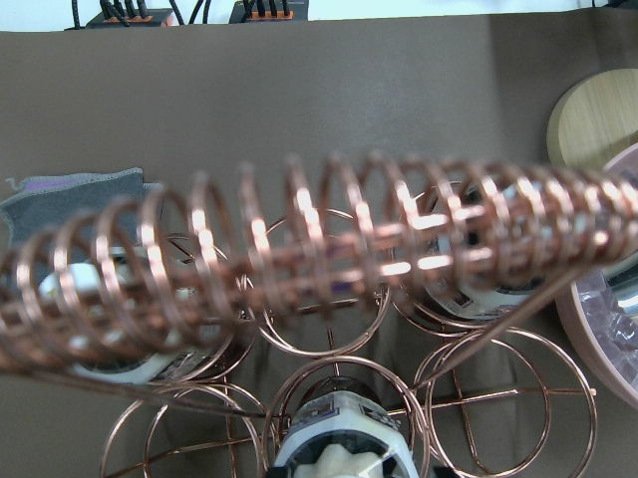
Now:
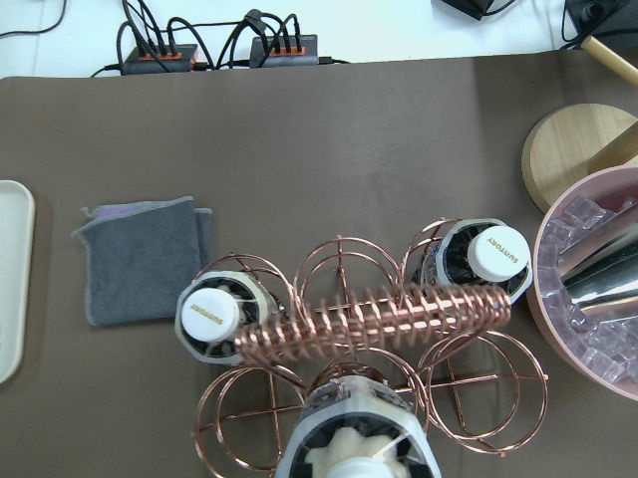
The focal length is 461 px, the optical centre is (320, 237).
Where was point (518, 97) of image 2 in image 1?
[543, 60]
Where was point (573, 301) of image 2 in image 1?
[621, 304]
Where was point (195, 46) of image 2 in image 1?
[169, 10]
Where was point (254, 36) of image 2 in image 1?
[236, 1]
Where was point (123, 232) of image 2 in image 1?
[53, 209]
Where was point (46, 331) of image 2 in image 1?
out of view
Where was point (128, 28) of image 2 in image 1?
out of view
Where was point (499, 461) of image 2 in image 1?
out of view
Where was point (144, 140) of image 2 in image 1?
[90, 103]
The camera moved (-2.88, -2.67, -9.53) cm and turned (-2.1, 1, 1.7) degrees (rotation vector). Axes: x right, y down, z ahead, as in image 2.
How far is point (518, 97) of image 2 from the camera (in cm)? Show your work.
In image 1: (543, 60)
Lens distortion: small
With the camera's turn undone = (543, 60) rotated by (2.1, -1, -1.7) degrees = (531, 35)
Shift in y = 35 − 97 = -62 px
Pixels from centre = 35 − 237 = -202 px
Depth = (focal length × move down − pixels from centre × move ahead) ÷ shift = (461 × (-2.67) − (-202) × (-9.53)) ÷ (-62) = (-1230.87 − 1925.06) ÷ (-62) = -3155.93 ÷ (-62) = 50.9 cm
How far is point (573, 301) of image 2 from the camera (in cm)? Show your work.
In image 1: (621, 304)
Lens distortion: small
With the camera's turn undone = (621, 304) rotated by (2.1, -1, -1.7) degrees = (610, 278)
Shift in x = 610 − 573 = 37 px
Pixels from centre = 610 − 320 = 290 px
Depth = (focal length × move right − pixels from centre × move ahead) ÷ shift = (461 × (-2.88) − 290 × (-9.53)) ÷ 37 = (-1327.68 − (-2763.7)) ÷ 37 = 1436.02 ÷ 37 = 38.8 cm
